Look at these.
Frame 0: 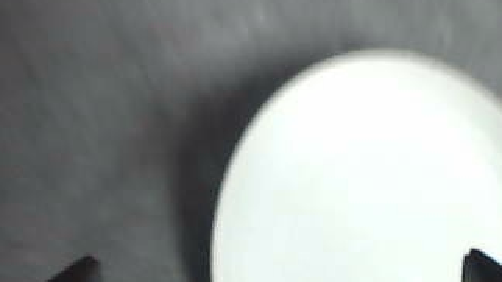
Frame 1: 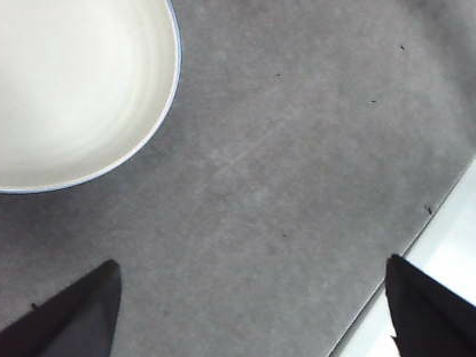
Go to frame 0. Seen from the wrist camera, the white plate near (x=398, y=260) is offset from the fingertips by 54 mm to the right.
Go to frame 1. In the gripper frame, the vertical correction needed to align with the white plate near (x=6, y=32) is 28 mm up.
